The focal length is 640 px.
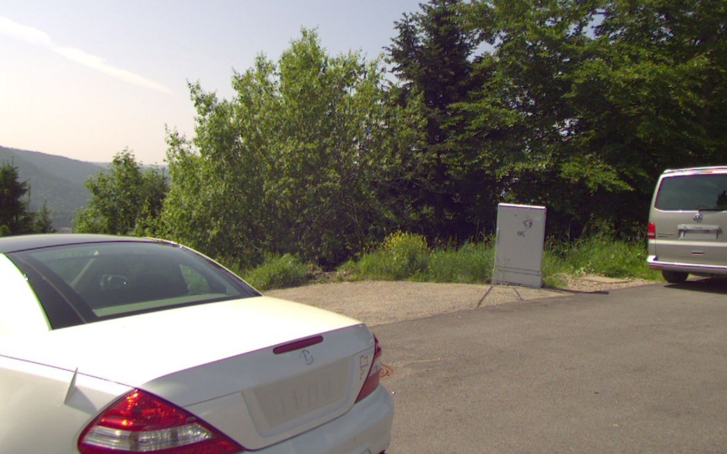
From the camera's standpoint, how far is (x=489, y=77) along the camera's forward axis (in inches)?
704

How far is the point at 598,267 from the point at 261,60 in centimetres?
975

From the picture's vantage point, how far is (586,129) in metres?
18.9

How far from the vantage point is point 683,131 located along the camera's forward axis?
14242 millimetres

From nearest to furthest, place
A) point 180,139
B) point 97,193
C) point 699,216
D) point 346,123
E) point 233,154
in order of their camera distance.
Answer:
point 699,216 → point 346,123 → point 233,154 → point 180,139 → point 97,193

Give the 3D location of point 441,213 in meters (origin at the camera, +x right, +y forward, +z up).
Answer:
(2.26, 19.11, 0.39)

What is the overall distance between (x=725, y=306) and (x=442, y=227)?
1025 cm

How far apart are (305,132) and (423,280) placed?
553 cm

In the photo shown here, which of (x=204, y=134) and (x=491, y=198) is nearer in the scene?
(x=204, y=134)

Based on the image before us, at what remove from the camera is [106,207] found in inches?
1065

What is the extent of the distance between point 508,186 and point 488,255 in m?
6.73

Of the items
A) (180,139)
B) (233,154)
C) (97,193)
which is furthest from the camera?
(97,193)

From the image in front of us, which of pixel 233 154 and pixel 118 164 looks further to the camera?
pixel 118 164

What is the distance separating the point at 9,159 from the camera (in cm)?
3114

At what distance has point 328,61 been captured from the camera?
15548mm

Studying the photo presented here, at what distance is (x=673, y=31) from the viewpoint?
52.0 ft

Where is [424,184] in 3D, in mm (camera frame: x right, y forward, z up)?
(1607, 17233, 1106)

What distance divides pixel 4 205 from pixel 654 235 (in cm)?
3068

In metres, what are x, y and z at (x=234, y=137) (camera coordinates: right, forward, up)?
(-3.41, 16.33, 2.24)

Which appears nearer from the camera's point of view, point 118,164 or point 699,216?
point 699,216

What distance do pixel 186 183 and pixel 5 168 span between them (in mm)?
20222

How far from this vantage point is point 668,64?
46.2 feet

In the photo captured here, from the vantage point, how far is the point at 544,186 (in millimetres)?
19150
